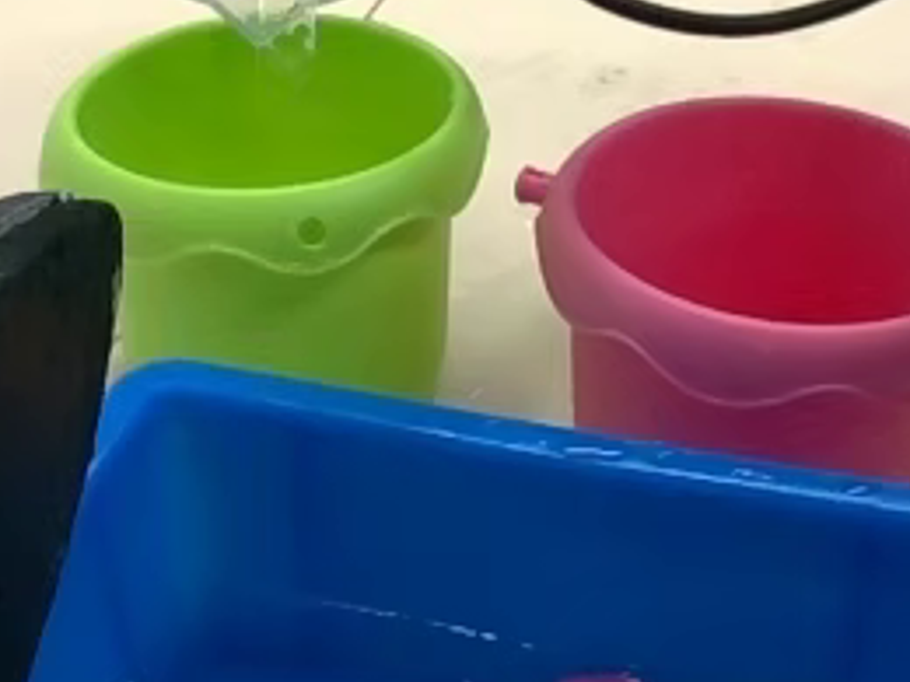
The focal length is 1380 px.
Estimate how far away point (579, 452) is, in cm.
27.1
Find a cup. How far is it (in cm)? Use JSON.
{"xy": [316, 141], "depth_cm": 40.7}
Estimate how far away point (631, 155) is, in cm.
34.9
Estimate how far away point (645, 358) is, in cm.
28.9
